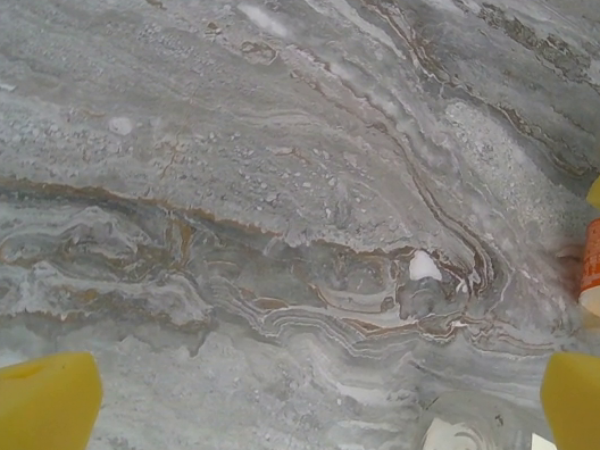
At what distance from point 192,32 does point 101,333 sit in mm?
169

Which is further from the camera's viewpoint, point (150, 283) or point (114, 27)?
point (114, 27)

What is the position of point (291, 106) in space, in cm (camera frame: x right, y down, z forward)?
(-0.5, -7.0, 25.9)

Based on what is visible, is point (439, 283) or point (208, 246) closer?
point (208, 246)

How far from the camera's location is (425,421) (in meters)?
0.23

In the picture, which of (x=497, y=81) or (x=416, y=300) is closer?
(x=416, y=300)

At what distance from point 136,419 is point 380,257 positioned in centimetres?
14.1

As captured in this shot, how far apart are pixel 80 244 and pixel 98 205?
0.065ft

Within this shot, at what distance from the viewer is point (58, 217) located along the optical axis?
199mm

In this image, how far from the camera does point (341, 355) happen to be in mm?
222

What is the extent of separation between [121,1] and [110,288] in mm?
158

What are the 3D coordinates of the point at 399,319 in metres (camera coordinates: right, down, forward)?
(0.053, 0.051, 0.240)

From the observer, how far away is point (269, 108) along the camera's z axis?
254mm

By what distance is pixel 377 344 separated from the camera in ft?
0.76

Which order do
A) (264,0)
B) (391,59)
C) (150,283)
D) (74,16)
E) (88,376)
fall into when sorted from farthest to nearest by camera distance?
1. (391,59)
2. (264,0)
3. (74,16)
4. (150,283)
5. (88,376)

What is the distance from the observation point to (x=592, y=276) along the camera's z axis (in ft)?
0.86

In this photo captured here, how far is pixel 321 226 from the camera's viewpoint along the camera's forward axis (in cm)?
24.1

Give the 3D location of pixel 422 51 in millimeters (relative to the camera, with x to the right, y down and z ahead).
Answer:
(88, -124, 312)

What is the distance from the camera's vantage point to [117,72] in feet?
0.75

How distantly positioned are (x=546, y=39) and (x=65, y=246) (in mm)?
398

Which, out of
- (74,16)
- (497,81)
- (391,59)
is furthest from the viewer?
(497,81)

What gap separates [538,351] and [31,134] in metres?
0.30

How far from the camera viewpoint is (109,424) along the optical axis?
0.596ft
